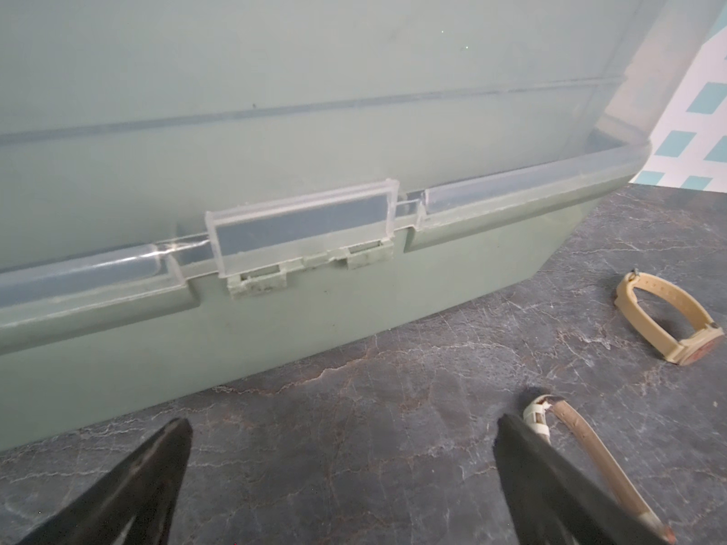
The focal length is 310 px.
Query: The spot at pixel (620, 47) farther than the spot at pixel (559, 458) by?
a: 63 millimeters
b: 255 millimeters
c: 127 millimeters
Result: a
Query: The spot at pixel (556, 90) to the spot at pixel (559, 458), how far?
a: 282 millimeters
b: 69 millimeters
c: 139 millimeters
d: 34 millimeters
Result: c
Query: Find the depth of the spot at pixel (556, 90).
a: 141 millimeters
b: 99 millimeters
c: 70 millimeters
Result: a
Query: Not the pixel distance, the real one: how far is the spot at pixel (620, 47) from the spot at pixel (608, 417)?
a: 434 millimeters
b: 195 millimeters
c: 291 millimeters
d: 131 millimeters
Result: b
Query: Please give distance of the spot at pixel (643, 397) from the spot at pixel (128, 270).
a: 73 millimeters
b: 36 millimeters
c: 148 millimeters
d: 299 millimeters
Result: d
